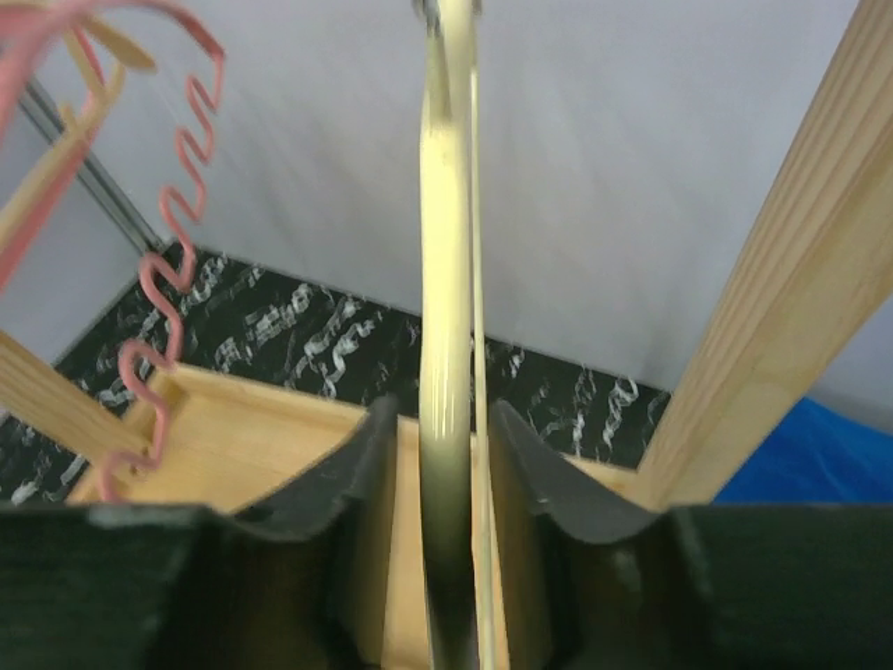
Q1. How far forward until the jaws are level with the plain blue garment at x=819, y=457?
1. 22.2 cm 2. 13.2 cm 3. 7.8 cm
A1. 2

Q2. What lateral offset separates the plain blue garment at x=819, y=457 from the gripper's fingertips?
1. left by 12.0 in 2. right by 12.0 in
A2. 2

